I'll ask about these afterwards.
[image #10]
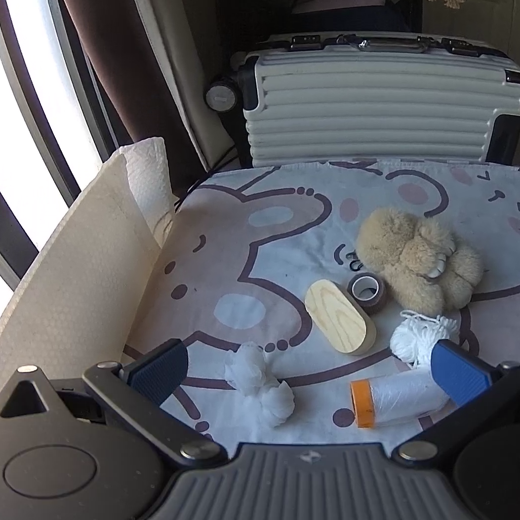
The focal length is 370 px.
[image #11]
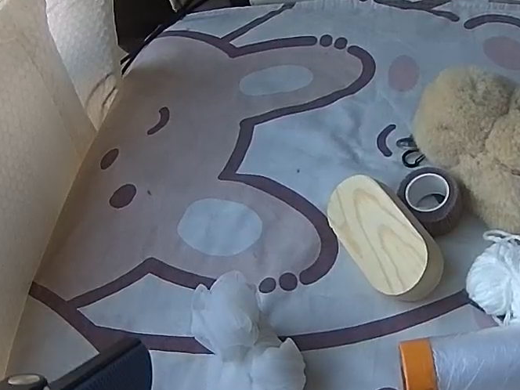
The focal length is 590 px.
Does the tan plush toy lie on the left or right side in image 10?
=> right
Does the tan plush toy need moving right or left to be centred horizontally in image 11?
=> left
